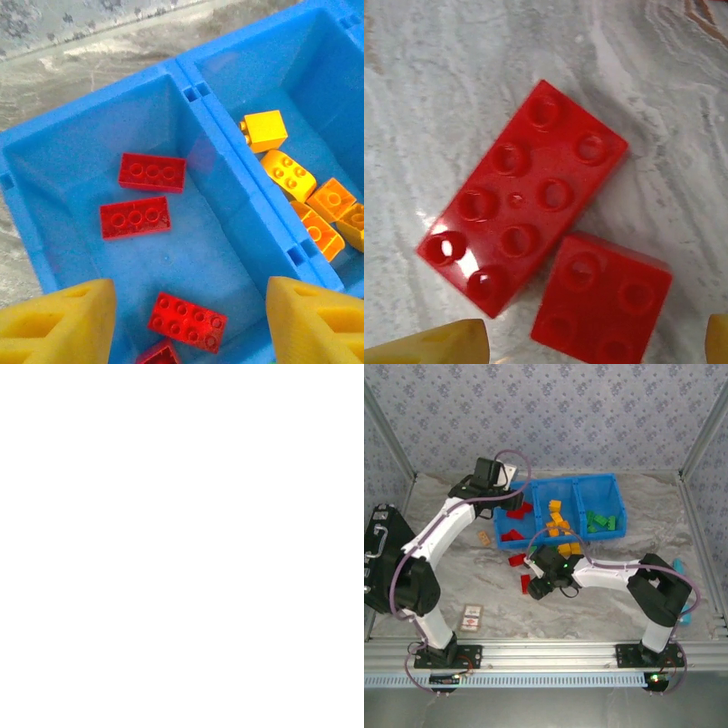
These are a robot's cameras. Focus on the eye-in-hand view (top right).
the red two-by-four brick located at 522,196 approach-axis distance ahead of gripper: 21 mm.
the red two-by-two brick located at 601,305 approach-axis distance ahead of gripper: 5 mm.
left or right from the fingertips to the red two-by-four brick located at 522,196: Left.
